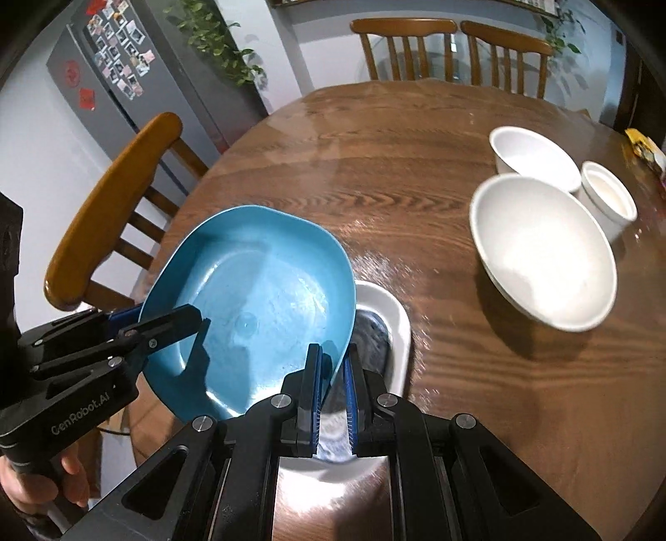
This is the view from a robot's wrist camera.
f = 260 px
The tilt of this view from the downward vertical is 33°.
